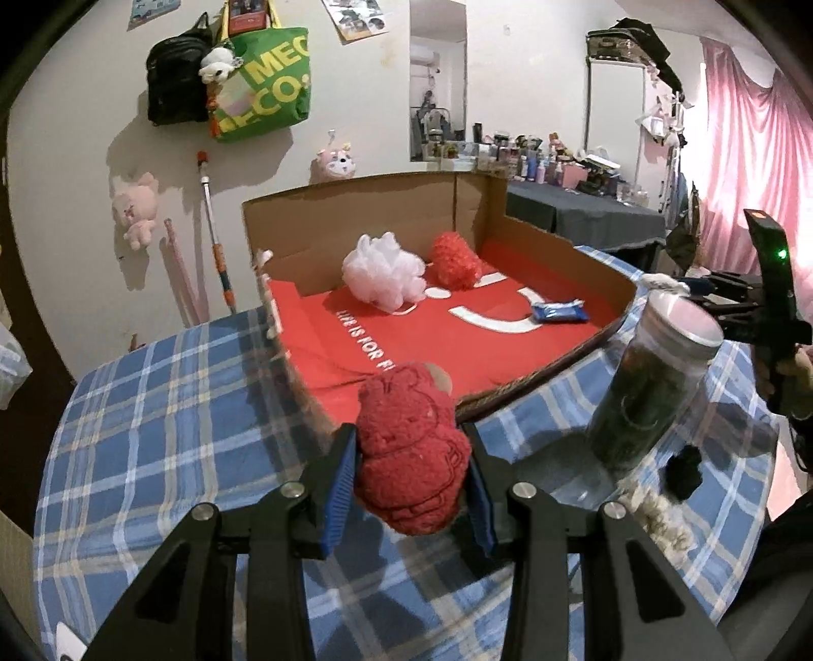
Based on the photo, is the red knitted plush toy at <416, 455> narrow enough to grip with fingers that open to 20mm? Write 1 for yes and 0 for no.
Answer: 0
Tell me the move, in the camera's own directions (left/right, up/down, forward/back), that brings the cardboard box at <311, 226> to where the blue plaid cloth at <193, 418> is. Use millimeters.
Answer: 78mm left, 205mm down, 104mm back
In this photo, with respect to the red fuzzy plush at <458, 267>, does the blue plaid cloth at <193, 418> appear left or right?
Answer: left
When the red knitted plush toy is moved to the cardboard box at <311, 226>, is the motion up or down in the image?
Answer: up
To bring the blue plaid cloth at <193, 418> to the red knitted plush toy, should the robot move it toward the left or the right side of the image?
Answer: right
